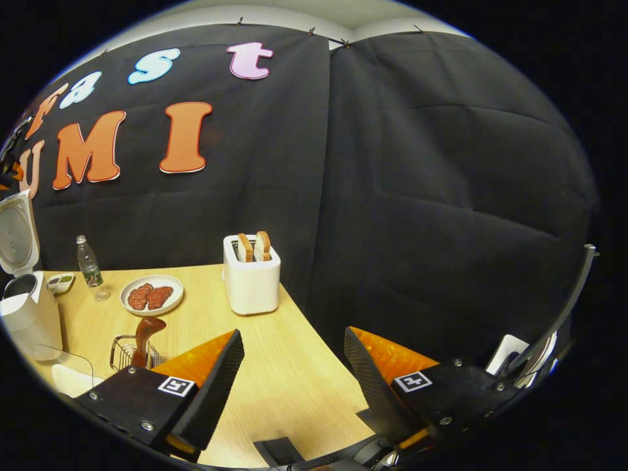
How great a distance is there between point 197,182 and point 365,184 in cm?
56.9

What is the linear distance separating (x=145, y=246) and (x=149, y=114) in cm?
54.5

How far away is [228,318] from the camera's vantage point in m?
0.423

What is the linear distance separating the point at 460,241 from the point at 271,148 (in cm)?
68.8

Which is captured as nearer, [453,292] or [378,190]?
[453,292]

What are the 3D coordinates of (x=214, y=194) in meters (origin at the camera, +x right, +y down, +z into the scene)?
(-0.337, -0.162, 0.644)

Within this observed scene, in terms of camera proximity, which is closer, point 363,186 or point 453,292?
point 453,292

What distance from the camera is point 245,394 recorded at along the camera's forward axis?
231 millimetres

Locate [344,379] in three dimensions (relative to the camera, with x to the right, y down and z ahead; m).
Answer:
(0.064, 0.285, 0.285)

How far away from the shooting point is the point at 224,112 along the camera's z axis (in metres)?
0.545

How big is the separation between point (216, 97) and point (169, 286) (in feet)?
2.389

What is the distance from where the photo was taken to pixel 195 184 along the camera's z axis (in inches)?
23.65

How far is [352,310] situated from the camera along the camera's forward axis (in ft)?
2.471

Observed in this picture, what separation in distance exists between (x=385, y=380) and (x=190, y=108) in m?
0.825

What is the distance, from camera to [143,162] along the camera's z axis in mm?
478

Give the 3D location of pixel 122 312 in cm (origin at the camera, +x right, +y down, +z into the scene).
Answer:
(-48.7, 22.7, 33.2)

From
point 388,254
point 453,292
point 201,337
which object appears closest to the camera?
point 201,337

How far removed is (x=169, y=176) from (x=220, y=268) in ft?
1.333

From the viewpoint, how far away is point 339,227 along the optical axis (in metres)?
0.776

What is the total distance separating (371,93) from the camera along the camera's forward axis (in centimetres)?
59.6

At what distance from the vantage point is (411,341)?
1.863 ft

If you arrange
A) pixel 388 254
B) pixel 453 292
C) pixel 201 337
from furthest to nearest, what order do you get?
pixel 388 254 > pixel 453 292 > pixel 201 337
